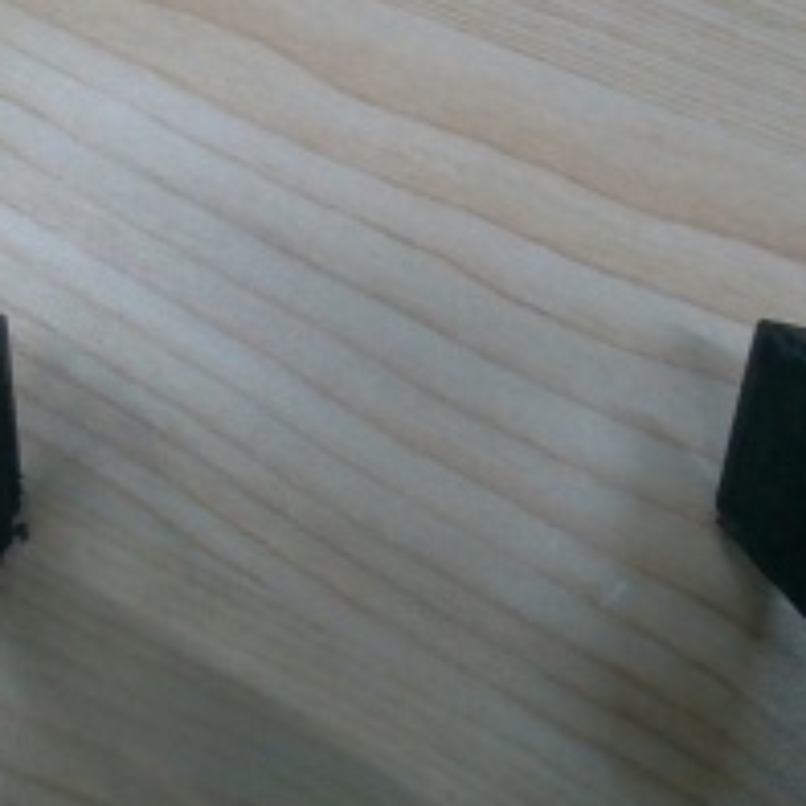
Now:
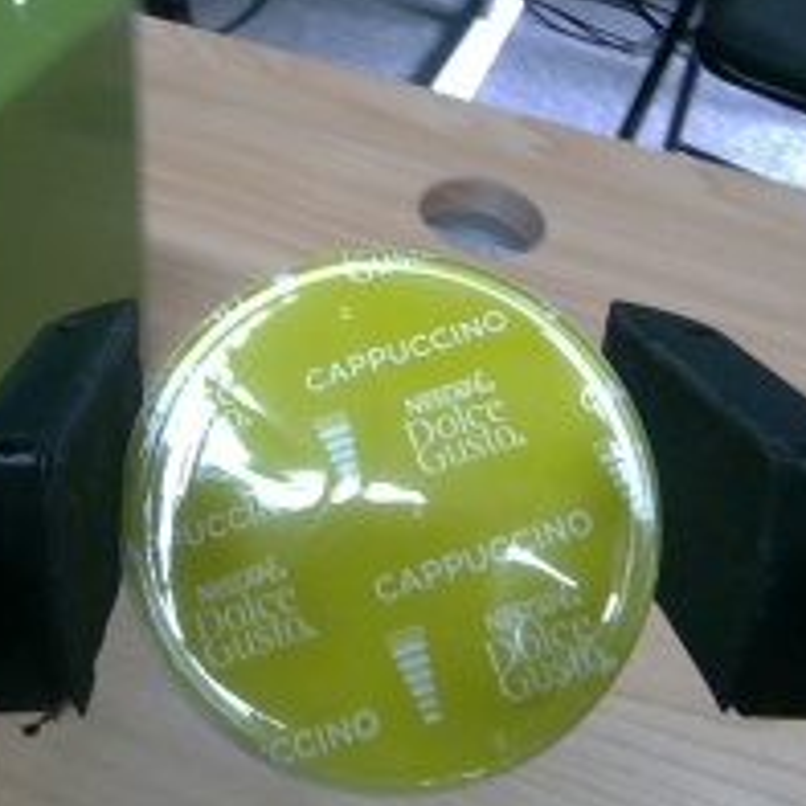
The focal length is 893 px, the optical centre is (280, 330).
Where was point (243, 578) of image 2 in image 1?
moved
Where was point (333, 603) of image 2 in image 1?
moved
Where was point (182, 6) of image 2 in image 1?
out of view
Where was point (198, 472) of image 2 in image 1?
moved
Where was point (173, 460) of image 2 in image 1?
moved
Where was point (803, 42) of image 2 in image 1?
out of view
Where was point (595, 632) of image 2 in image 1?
moved
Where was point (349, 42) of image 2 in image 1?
out of view
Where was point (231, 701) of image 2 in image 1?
moved
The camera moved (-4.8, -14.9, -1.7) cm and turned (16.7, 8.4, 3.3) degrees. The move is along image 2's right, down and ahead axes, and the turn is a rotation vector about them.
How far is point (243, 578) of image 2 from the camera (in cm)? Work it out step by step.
Same point in image 1: it moved, so can't triangulate
Depth by eye ≈ 7.3 cm
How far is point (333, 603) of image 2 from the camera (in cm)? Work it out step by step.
Same point in image 1: it moved, so can't triangulate
Depth by eye ≈ 7.2 cm
